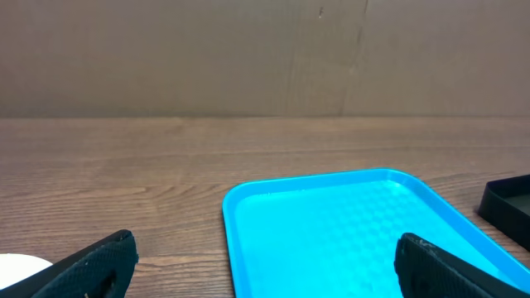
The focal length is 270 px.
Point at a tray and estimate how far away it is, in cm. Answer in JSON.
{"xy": [317, 226], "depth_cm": 33.3}
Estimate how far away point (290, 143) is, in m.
0.525
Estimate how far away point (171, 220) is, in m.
0.330
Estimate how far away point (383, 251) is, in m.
0.305
